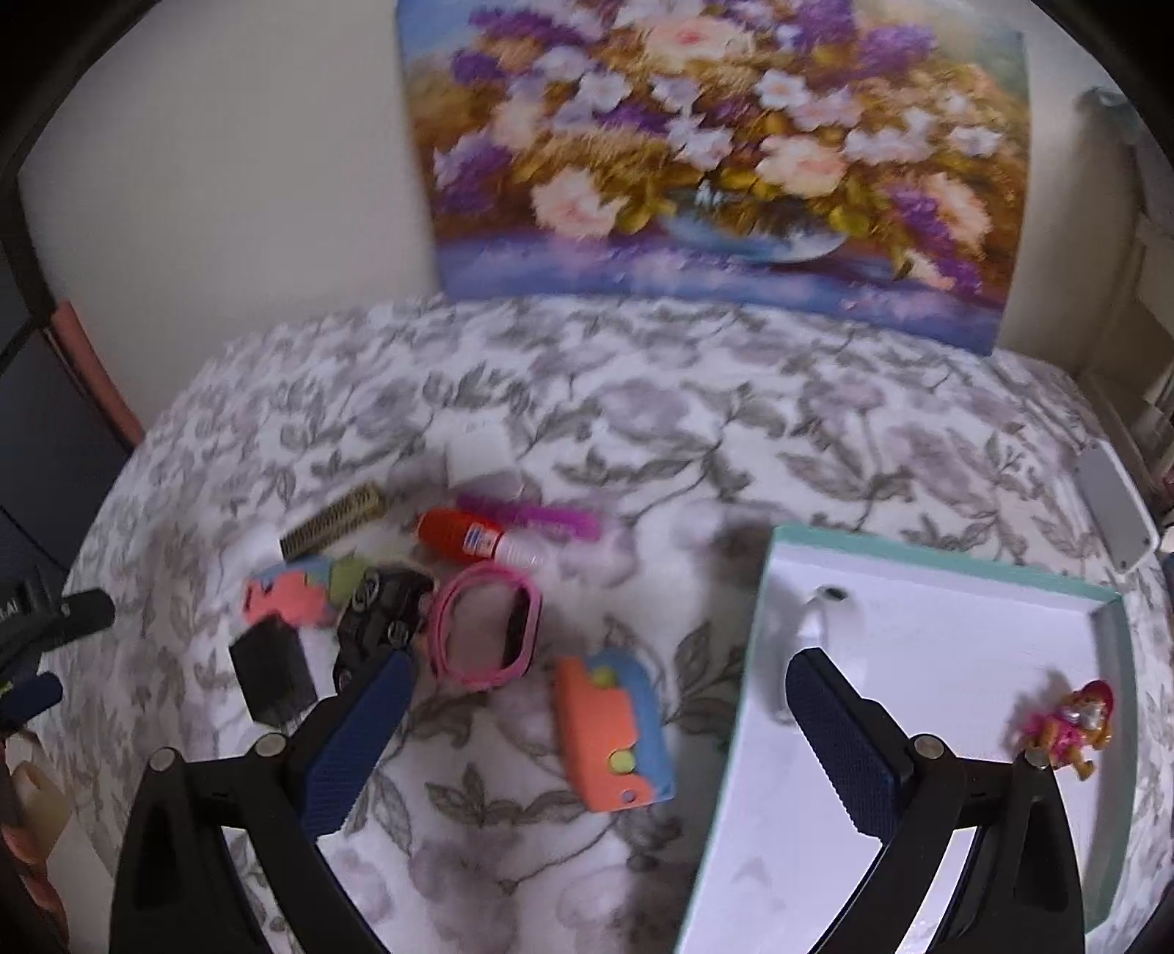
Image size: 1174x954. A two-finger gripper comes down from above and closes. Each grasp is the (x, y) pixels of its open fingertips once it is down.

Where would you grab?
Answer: [[541, 745], [685, 719]]

